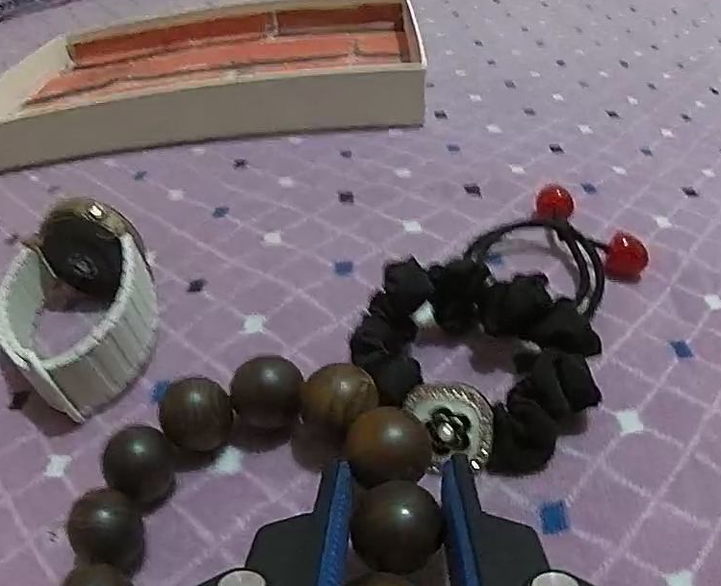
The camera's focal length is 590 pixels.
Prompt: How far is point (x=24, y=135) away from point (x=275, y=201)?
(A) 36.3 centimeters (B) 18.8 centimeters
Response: (B) 18.8 centimeters

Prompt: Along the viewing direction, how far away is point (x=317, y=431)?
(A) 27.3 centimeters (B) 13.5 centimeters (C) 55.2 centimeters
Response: (B) 13.5 centimeters

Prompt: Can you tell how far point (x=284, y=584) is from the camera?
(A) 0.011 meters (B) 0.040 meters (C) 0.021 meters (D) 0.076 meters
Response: (D) 0.076 meters

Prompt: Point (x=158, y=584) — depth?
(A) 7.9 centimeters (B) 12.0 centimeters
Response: (B) 12.0 centimeters

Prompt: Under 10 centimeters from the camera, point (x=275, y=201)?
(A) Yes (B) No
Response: (B) No

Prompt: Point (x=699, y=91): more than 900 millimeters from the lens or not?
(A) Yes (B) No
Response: (B) No

